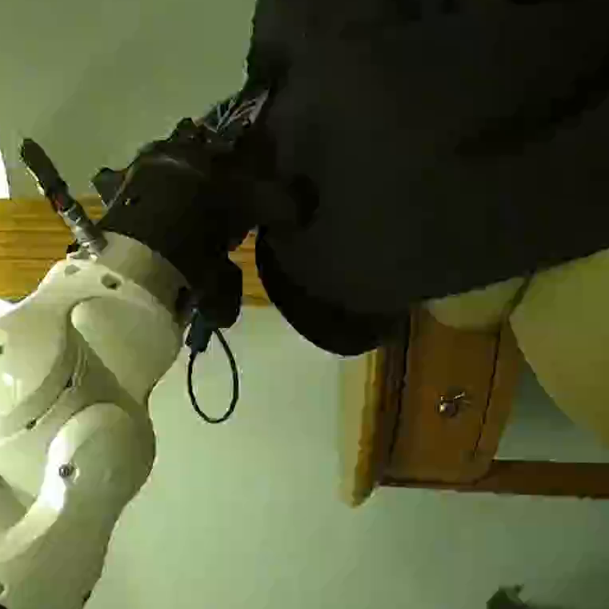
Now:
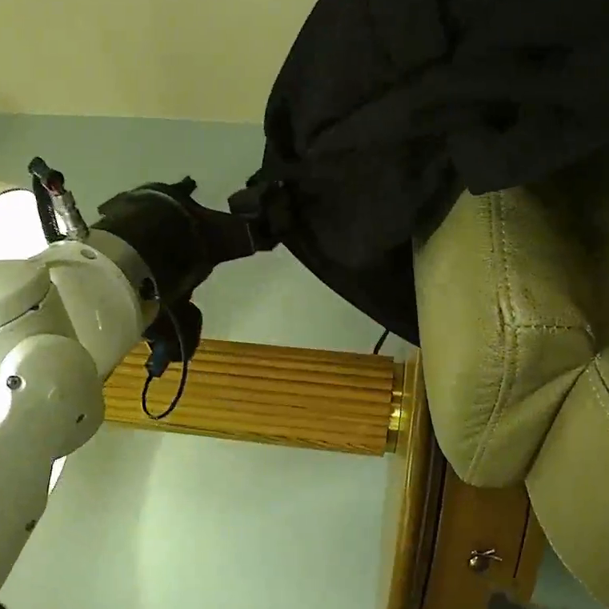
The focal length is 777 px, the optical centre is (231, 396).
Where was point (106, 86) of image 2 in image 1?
out of view
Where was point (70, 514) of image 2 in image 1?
hidden
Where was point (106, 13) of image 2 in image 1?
out of view
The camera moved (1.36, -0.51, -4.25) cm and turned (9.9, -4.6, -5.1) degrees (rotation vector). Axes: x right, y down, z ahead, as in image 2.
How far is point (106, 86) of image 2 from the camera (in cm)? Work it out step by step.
In image 1: out of view, so can't triangulate
Depth by eye ≈ 162.0 cm
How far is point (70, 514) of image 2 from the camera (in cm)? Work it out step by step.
In image 1: hidden, so can't triangulate
Depth by eye ≈ 128.4 cm
